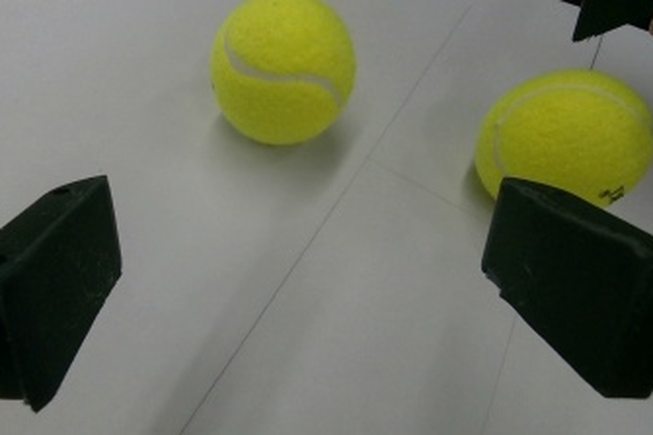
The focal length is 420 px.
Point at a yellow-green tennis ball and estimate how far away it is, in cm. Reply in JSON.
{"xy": [281, 49], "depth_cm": 16.5}
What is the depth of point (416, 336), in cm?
17.2
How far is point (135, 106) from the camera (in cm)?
21.8
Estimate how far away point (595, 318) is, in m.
0.056
